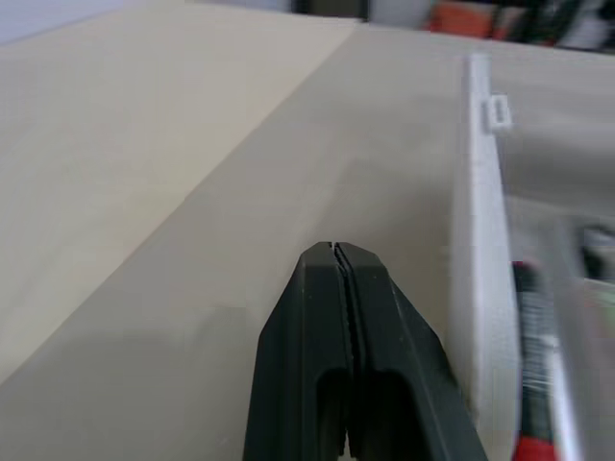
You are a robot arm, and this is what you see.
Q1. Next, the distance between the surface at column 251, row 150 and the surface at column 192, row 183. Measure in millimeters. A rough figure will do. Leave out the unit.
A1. 56

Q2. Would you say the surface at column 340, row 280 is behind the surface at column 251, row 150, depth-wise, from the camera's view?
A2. No.

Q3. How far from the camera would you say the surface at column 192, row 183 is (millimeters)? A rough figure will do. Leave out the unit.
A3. 264

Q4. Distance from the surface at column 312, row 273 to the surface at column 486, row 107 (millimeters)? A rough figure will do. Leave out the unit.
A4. 121

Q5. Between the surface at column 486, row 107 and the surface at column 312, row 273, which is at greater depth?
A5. surface at column 486, row 107

